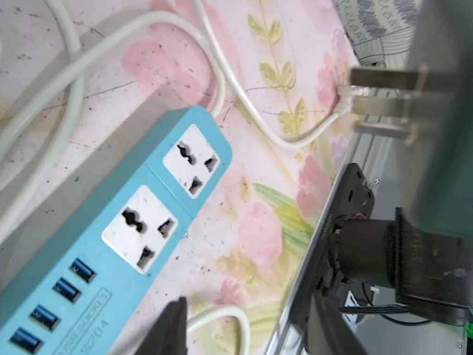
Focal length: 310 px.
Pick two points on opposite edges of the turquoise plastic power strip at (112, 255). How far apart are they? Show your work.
Real size ≈ 5.4 cm
Edges: (66, 222), (151, 284)
Size in the image = √((151 − 66)² + (284 − 222)²) = 105 px
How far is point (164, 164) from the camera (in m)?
0.187
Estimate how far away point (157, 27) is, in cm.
23.0
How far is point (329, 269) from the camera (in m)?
0.327
